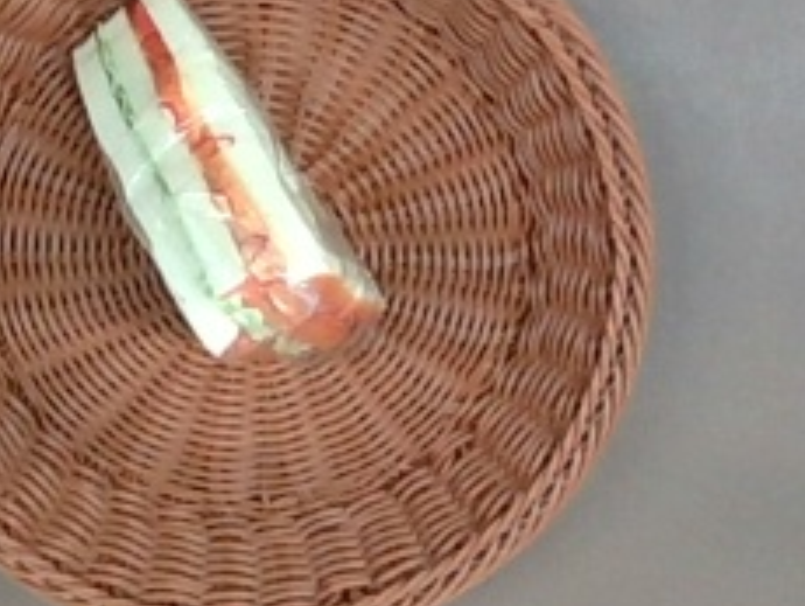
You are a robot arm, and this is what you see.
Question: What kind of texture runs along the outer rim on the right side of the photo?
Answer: The rim has a braided, rope-like weave.

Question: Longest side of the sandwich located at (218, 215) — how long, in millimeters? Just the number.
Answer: 146

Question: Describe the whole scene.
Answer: A round, reddish-brown wicker basket sits on a plain grey surface, seen from above. Inside it lies a sandwich in clear wrapping, with white bread and red and green filling showing.

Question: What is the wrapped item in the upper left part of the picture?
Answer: A sandwich

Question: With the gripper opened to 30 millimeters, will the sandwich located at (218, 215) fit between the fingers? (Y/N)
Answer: N

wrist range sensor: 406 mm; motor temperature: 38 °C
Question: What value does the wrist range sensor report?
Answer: The wrist range sensor reports 406 mm.

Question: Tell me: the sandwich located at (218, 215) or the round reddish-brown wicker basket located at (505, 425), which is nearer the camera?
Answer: sandwich

